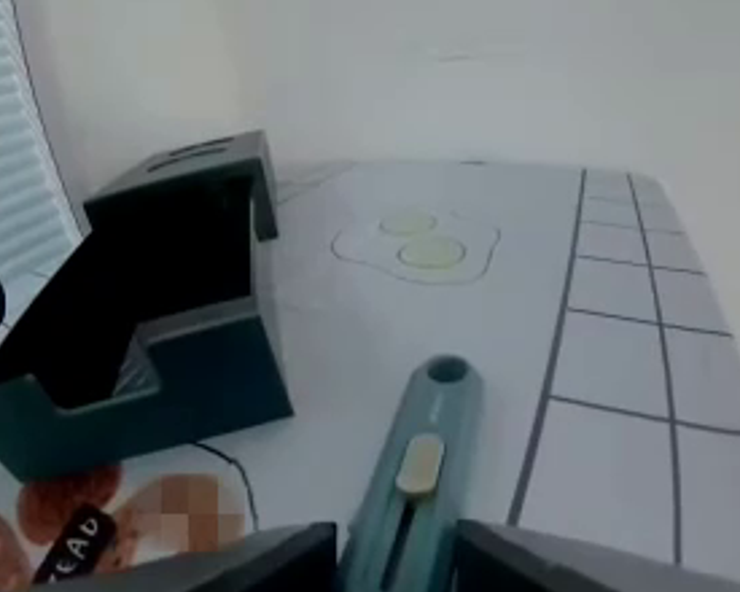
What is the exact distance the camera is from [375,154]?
0.553 meters

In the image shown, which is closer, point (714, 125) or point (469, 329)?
point (469, 329)

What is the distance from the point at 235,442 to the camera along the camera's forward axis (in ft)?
0.488

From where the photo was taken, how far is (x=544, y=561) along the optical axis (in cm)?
6.5

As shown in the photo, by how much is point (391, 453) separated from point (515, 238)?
21.1 cm

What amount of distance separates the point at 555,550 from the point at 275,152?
0.653 m

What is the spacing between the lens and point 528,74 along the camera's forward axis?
41.2cm

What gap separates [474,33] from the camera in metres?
0.418

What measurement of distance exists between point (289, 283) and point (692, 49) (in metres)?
0.455

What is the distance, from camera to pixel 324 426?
15.3cm

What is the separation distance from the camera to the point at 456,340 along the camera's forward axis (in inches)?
7.45

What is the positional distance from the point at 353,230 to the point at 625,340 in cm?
22.2

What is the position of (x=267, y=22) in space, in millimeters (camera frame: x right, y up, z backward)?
(-148, 389, -523)

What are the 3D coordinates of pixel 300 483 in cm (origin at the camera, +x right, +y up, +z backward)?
(-2.5, -6.4, -13.2)

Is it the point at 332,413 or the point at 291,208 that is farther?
the point at 291,208

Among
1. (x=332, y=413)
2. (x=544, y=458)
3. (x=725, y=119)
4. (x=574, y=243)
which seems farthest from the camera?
(x=725, y=119)

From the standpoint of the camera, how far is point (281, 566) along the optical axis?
74 mm

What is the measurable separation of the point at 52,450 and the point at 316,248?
0.709 ft

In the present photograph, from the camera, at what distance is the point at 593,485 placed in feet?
0.373

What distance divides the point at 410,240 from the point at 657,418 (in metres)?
0.205

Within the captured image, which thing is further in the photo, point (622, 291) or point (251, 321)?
point (622, 291)

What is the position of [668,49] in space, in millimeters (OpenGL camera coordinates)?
(301, 262, -328)

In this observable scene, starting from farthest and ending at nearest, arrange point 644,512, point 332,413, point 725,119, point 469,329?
1. point 725,119
2. point 469,329
3. point 332,413
4. point 644,512
